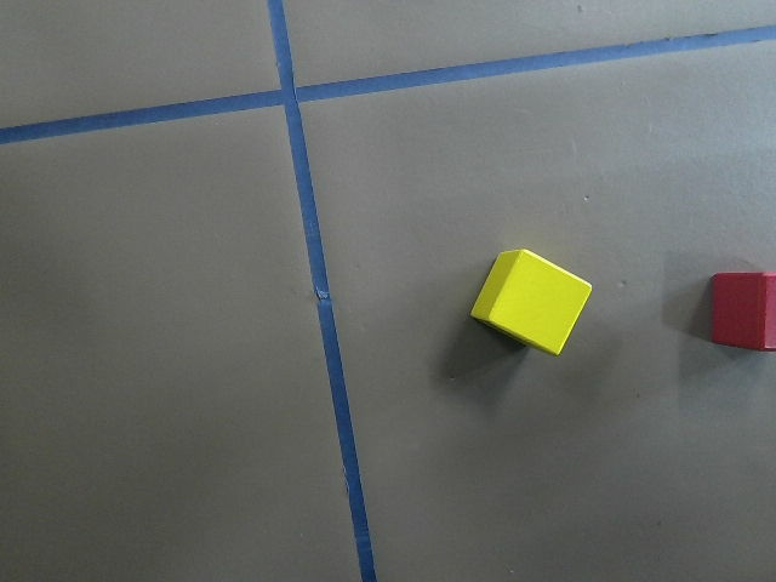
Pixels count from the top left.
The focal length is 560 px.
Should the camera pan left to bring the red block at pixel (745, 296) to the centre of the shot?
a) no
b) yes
a

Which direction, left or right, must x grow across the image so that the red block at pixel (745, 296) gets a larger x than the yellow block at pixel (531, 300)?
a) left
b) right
b

